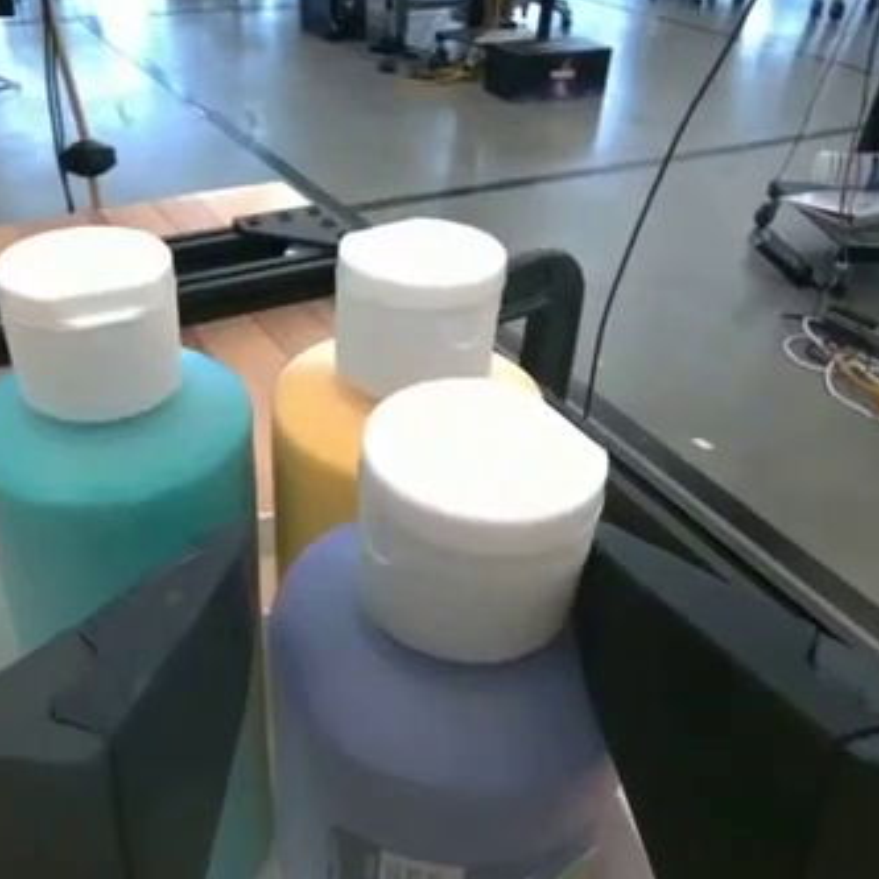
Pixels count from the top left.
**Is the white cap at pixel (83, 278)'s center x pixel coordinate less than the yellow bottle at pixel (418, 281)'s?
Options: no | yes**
yes

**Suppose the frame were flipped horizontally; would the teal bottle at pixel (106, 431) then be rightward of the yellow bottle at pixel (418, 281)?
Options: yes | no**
yes

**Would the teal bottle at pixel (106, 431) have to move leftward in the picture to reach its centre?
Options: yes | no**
no

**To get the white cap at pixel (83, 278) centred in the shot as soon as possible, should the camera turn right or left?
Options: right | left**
left

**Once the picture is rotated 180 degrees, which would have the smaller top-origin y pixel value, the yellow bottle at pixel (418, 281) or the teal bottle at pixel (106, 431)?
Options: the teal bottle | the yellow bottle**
the teal bottle

